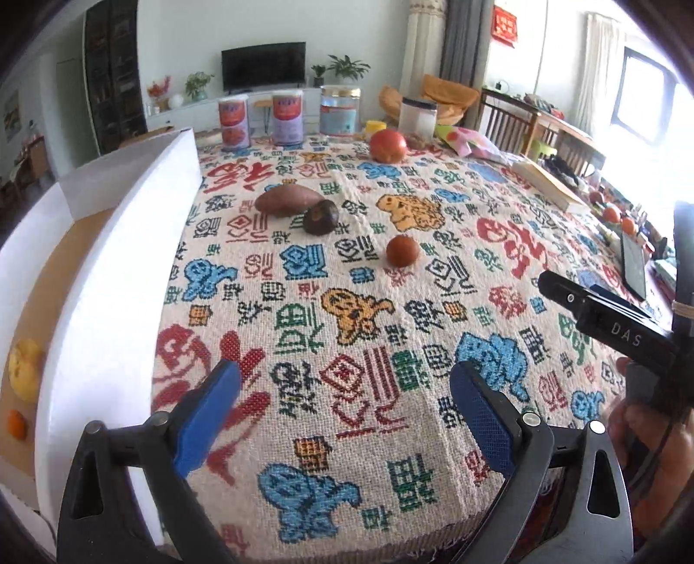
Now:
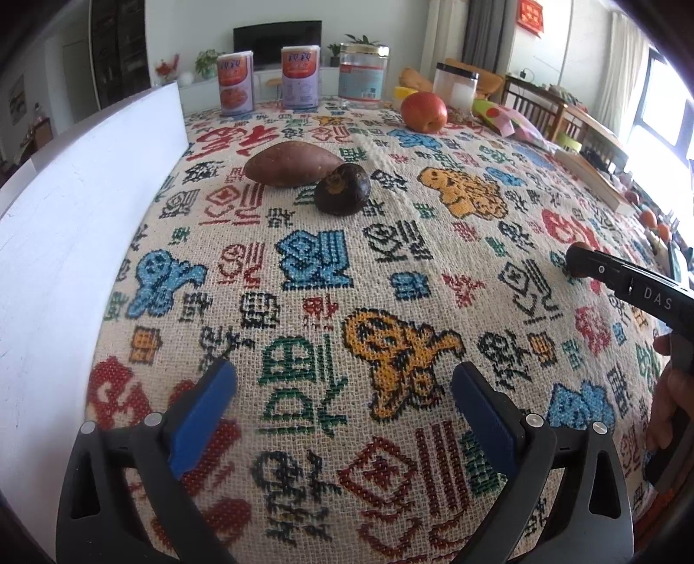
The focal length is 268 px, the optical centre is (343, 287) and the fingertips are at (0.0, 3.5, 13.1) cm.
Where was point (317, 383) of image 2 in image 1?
[308, 326]
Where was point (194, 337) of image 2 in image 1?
[234, 308]
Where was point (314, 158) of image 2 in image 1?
[302, 196]
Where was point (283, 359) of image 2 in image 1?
[288, 315]
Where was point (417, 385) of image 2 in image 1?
[364, 327]
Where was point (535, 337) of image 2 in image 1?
[449, 304]
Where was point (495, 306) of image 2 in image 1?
[419, 286]
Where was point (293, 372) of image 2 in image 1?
[294, 321]
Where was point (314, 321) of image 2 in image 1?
[305, 295]
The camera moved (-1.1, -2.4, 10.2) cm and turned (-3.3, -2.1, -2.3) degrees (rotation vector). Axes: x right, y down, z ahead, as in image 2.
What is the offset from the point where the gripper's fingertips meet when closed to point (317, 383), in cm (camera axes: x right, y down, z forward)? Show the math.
In image 1: (308, 326)
Lens distortion: small
Corrected for the turn = (308, 326) rotated by (3.3, 2.1, 2.3) degrees = (317, 309)
Parallax in y = 309 - 383 = -74 px
Pixels from centre = 309 - 287 = 22 px
Depth = (focal length * move down - pixels from centre * move ahead) / parallax = (268 * (-2.4) - 22 * 10.2) / (-74) = (-643.2 - 224.4) / (-74) = -867.6 / (-74) = 11.7 cm
Right of the camera: about -1.2 cm
Down from the camera: about 4.4 cm
From the fingertips = (right, down, depth) - fingertips = (-1.2, 4.4, 11.7) - (0.0, 3.5, 13.1) = (-1.2, 0.9, -1.4) cm
Between the fingers? yes
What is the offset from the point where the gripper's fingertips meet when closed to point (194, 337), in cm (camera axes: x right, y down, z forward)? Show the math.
In image 1: (234, 308)
Lens distortion: too large to triangulate
Depth by eye: about 12.1 cm
Right of the camera: about -7.7 cm
Down from the camera: about 2.6 cm
From the fingertips = (right, down, depth) - fingertips = (-7.7, 2.6, 12.1) - (0.0, 3.5, 13.1) = (-7.7, -0.9, -1.0) cm
Between the fingers? no
